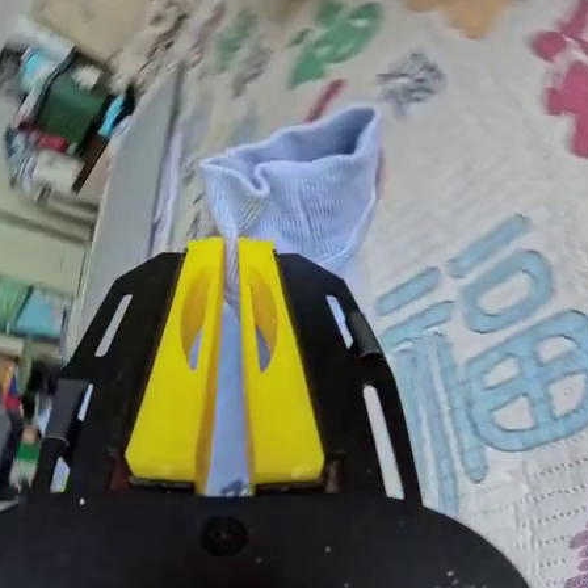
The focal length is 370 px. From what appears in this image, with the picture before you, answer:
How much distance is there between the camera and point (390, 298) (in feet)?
0.982

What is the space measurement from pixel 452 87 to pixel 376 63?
0.395 ft

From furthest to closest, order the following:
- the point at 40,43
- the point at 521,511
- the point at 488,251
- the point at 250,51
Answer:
the point at 40,43, the point at 250,51, the point at 488,251, the point at 521,511

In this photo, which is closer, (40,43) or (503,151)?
(503,151)

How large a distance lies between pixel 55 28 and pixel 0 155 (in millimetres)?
1508

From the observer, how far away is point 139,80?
137.4cm

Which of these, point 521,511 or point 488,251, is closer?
point 521,511

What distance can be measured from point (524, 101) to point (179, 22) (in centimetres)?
150.1

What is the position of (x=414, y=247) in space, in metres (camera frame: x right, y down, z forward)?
(0.098, -0.036, 0.293)

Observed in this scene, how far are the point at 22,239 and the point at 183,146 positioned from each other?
2.777m

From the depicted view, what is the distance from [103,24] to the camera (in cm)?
154.1

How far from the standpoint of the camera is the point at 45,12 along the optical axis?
4.632ft

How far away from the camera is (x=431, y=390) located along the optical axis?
254 millimetres

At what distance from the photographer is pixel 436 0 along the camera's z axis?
319 mm

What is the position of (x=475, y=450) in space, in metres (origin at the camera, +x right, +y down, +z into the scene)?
(0.120, 0.103, 0.220)

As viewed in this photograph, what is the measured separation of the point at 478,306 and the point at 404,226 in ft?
0.311

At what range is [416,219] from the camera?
0.297 meters

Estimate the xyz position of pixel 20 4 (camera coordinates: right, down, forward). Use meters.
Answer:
(-1.598, -1.732, 1.367)

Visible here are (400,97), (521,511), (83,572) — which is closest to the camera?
(83,572)

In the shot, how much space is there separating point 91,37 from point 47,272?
6.604 ft

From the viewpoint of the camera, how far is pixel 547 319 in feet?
0.682

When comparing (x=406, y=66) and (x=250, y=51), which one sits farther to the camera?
(x=250, y=51)

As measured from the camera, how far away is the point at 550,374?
199 mm
